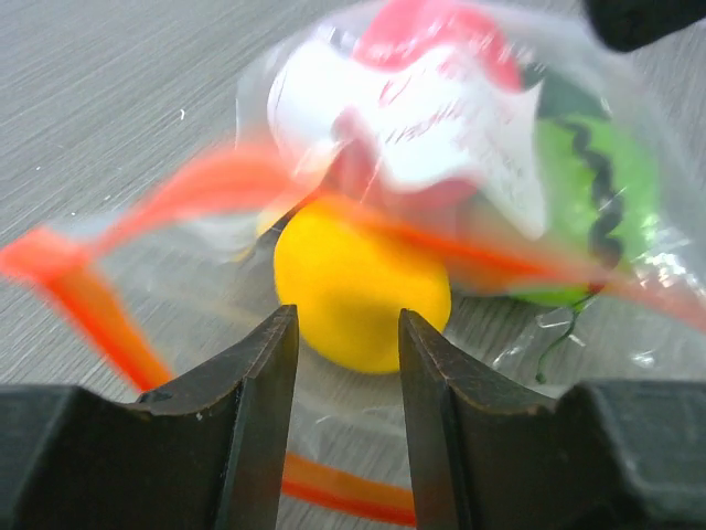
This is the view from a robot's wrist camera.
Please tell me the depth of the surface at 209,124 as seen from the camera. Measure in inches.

Somewhere near 12.2 inches.

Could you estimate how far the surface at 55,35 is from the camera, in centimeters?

The surface at 55,35 sits about 39.3 centimeters away.

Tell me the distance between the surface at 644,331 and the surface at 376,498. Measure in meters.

I'd say 0.147 meters.

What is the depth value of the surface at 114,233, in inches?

I'd estimate 9.9 inches.

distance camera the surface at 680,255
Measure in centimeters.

Roughly 22.1 centimeters from the viewpoint.

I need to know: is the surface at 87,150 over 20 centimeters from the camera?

Yes

